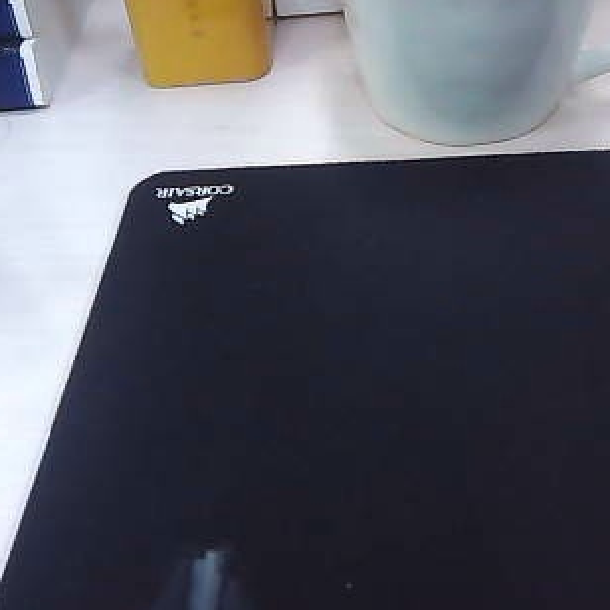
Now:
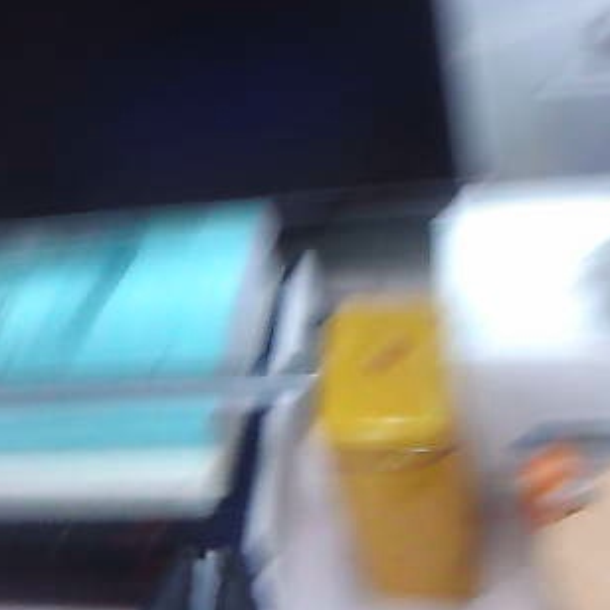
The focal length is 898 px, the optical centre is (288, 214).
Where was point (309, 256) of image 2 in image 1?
out of view
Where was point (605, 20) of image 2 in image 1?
out of view
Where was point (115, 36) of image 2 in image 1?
out of view
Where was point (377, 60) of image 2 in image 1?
out of view
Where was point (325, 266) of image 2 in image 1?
out of view
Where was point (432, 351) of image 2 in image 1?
out of view
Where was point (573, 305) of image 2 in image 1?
out of view
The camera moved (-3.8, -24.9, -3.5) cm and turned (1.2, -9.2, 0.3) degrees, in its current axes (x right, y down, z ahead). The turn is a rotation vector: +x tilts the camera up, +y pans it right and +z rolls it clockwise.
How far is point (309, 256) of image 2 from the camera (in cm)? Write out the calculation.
Match in image 1: out of view, so can't triangulate
Estimated depth ≈ 64.5 cm
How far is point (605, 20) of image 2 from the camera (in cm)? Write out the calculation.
Match in image 1: out of view, so can't triangulate
Estimated depth ≈ 58.6 cm
